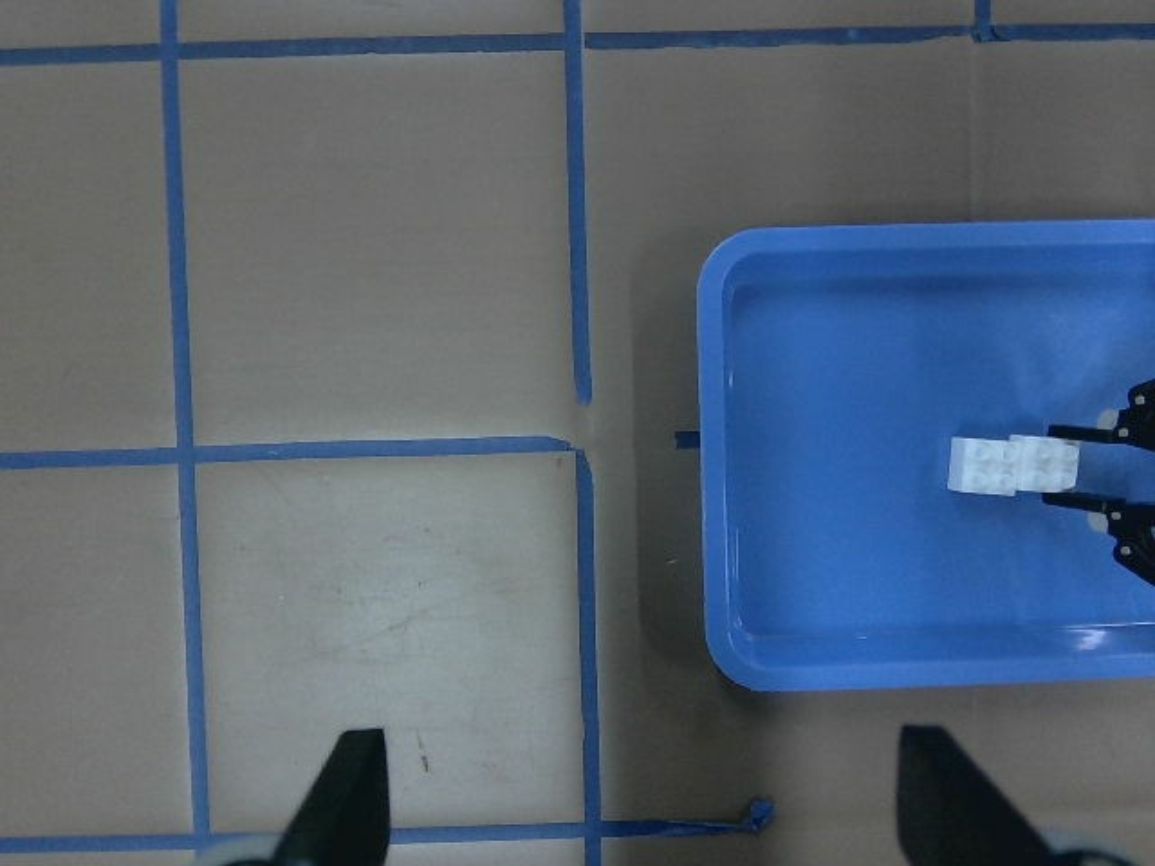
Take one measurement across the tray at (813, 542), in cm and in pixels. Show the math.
True span ≈ 26.3 cm
Edges: (924, 226), (934, 686)
Apparent span = √((934 - 924)² + (686 - 226)²) = 460 px
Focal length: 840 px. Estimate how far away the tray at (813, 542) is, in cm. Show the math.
Depth = focal length × true span / apparent span = 840 × 26.3 / 460 = 48.0 cm
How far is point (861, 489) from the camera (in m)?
0.509
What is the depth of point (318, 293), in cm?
50.4
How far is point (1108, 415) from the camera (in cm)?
49.1
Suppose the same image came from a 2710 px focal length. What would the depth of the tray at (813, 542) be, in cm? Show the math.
Depth = focal length × true span / apparent span = 2710 × 26.3 / 460 = 154.9 cm
